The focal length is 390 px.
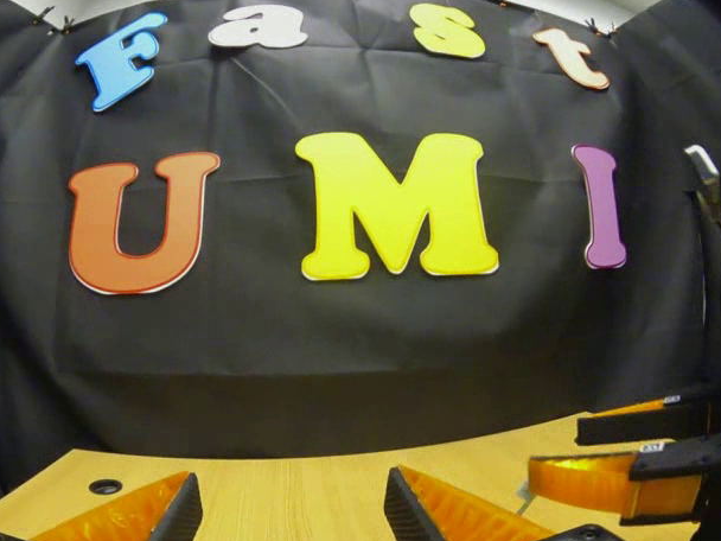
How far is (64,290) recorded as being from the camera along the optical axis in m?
0.500

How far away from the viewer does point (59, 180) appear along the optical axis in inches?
21.39

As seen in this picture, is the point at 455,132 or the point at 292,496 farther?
the point at 455,132

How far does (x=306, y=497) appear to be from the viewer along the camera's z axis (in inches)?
14.98

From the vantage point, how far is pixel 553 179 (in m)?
0.711

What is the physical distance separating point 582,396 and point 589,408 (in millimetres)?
43

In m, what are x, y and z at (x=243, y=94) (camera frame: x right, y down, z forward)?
(-0.213, -0.411, 0.662)

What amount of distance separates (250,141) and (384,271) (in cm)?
35.7

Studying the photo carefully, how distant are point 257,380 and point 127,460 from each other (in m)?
0.257

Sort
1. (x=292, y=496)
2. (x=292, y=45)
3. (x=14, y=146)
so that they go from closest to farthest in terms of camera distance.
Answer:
(x=292, y=496) < (x=14, y=146) < (x=292, y=45)

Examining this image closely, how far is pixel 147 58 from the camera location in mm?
658

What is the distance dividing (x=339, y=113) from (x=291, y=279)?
0.377m

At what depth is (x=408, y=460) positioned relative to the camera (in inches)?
19.63

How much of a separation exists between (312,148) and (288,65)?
0.867 ft

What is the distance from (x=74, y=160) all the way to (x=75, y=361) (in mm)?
447

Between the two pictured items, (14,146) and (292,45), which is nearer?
(14,146)

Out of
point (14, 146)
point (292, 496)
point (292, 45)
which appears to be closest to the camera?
point (292, 496)

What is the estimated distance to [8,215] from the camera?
1.544 ft

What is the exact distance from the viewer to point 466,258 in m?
0.643

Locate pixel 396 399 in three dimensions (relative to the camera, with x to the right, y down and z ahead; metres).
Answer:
(0.062, 0.228, 0.567)

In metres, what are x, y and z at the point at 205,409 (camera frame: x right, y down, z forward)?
(-0.233, 0.239, 0.505)

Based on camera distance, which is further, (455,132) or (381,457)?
(455,132)

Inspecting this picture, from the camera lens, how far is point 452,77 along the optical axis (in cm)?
75.1
